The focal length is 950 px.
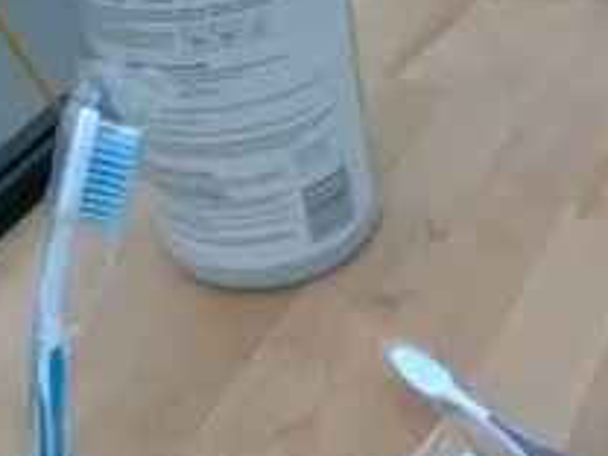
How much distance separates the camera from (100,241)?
0.268 meters

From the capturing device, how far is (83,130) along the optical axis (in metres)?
0.259

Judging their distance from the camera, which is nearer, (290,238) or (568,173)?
(290,238)

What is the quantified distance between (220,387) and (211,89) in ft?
0.398

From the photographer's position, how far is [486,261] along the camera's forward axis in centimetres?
43.1

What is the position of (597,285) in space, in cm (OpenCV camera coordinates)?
(13.1, 2.5, 40.8)

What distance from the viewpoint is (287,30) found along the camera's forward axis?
1.190 ft

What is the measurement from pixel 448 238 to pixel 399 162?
6.6 centimetres

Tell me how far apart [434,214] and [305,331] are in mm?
91

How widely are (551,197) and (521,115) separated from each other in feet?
0.230

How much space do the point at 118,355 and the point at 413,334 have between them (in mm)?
127

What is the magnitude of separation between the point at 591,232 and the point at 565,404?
0.338ft

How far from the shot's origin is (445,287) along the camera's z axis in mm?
423

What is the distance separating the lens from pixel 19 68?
2321 mm

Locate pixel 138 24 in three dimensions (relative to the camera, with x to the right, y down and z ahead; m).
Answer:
(-0.055, -0.070, 0.357)

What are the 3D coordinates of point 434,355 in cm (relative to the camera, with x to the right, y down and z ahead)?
(5.5, 5.3, 39.3)

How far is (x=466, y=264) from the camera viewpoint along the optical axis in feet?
1.417

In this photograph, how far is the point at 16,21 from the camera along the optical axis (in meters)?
2.478

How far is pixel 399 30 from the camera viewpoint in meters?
0.593
